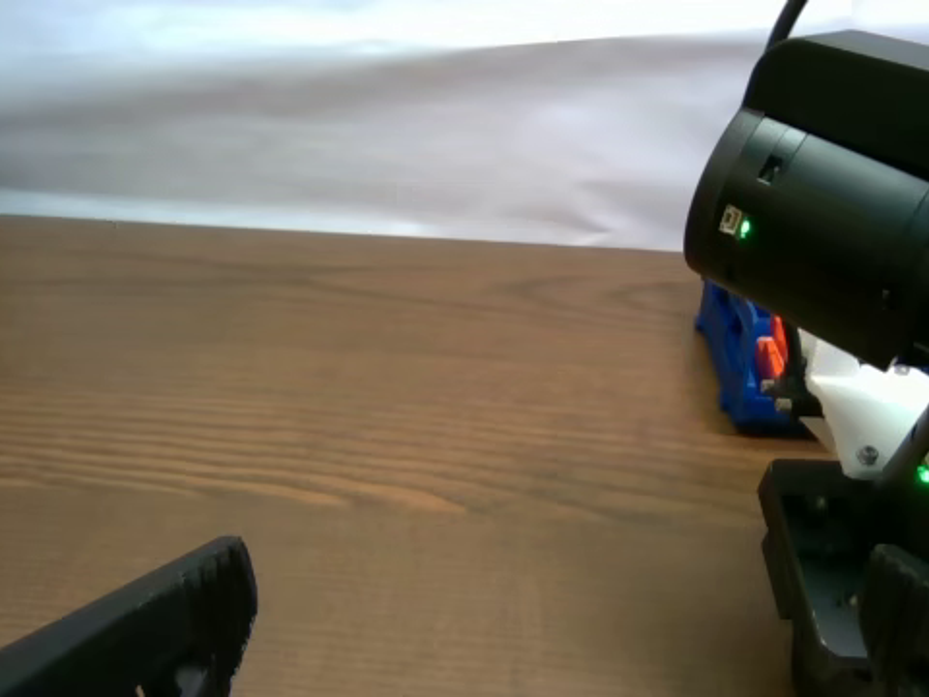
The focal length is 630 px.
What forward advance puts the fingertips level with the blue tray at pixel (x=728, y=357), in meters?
0.293
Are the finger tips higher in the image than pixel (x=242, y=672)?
yes
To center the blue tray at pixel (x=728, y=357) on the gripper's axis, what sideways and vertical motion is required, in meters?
0.110 to the right, 0.109 down
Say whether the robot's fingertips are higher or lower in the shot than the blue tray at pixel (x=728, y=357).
lower
